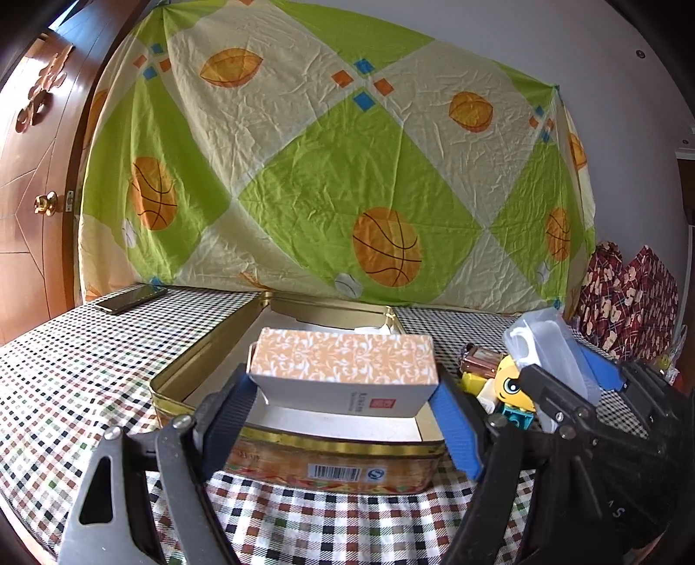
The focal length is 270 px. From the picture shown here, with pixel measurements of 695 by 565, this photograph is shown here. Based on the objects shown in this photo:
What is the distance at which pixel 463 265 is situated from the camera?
1.836 ft

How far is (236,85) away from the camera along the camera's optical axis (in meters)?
0.39

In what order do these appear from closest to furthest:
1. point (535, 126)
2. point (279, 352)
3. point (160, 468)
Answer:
point (160, 468) < point (279, 352) < point (535, 126)

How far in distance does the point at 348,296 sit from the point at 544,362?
47.0cm

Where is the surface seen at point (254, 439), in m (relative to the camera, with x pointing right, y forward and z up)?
(-0.046, 0.123, -0.077)

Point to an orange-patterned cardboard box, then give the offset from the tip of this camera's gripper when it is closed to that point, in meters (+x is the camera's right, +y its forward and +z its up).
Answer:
(342, 363), offset (0.001, -0.029, 0.009)

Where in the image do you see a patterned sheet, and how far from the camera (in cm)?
(338, 174), 47.6 cm

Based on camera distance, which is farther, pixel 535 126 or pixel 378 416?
pixel 535 126

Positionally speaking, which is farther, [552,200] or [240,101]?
[552,200]

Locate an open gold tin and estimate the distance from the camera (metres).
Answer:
(334, 461), 0.126 metres

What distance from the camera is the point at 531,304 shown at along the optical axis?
2.005 feet

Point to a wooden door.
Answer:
(30, 196)

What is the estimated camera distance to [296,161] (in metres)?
0.46

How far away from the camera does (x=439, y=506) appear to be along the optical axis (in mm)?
122

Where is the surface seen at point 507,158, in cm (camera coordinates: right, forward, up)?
(42.5, 50.7, 35.2)

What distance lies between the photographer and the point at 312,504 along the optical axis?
12.5 centimetres

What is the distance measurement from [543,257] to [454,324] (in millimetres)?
384

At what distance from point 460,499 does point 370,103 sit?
627 mm

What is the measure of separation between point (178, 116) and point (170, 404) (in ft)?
1.94

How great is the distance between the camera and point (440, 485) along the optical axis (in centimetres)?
14.2

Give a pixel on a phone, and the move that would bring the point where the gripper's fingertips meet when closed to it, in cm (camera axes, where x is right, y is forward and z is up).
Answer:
[130, 298], offset (-39.3, 25.4, 3.3)

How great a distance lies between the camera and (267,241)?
516mm
